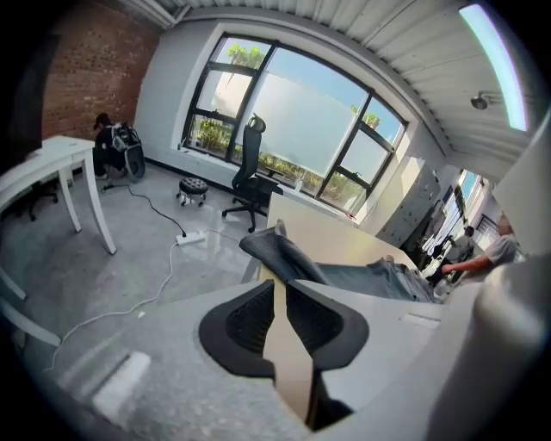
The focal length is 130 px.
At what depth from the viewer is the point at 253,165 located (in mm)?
1329

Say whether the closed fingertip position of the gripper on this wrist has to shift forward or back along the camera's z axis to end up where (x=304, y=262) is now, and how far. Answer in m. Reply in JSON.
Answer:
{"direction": "forward", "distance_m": 0.079}

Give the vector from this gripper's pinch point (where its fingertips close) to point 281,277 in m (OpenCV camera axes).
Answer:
(-0.002, 0.039, 0.075)

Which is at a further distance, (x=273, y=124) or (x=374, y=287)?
(x=273, y=124)

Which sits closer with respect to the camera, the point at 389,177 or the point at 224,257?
the point at 224,257

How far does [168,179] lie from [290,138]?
1930 mm

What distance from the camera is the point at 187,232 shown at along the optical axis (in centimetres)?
103.8

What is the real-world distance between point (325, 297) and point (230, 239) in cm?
125.6

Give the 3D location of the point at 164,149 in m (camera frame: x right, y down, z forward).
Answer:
(-1.775, -1.062, 1.520)

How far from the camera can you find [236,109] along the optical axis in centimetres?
158.1

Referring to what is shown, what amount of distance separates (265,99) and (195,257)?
7.230 feet

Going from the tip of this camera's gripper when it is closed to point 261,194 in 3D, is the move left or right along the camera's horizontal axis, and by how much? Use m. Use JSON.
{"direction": "left", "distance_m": 0.163}

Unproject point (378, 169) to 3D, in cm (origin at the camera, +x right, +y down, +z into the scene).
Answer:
(185.9, -87.5, 195.1)

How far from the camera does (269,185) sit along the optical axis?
1.41 meters

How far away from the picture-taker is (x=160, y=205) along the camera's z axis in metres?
1.12

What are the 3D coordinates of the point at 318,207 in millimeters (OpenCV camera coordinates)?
(651, -155, 1998)

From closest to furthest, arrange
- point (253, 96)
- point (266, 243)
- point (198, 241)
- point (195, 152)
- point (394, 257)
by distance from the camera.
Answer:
1. point (266, 243)
2. point (394, 257)
3. point (198, 241)
4. point (253, 96)
5. point (195, 152)

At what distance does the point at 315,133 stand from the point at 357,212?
163.6cm

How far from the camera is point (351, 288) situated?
220mm

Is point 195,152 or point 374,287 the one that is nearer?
point 374,287

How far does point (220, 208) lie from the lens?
1.54 m

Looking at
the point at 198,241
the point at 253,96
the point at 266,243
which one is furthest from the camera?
the point at 253,96

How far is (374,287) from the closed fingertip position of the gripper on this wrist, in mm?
266

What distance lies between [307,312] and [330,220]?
0.47 m

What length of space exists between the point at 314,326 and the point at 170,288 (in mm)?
996

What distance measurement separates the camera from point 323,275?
7.18 inches

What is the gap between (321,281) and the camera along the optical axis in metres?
0.17
